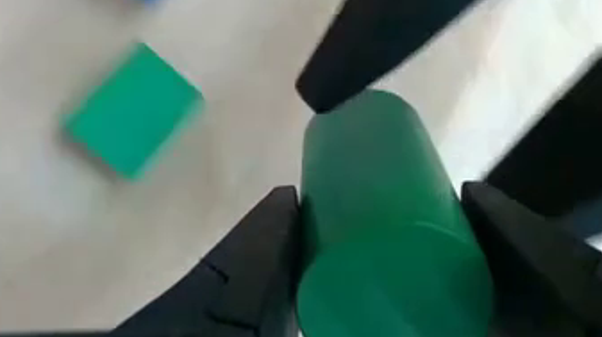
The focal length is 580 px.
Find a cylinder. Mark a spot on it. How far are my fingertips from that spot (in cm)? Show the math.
Where the fingertips would meet: at (373, 207), depth ≈ 10.9 cm
Cylinder: at (397, 291), depth ≈ 8.3 cm
Forward = object depth - fingertip depth = 8.3 - 10.9 = -2.6 cm
Right of the fingertips ≈ 0.1 cm
Down from the fingertips ≈ 0.8 cm
Distance = sqrt(forward^2 + right^2 + down^2) = sqrt((-2.6)^2 + 0.1^2 + 0.8^2) = 2.7 cm
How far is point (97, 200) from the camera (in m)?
0.197
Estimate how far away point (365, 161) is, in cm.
10.1
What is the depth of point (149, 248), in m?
0.202
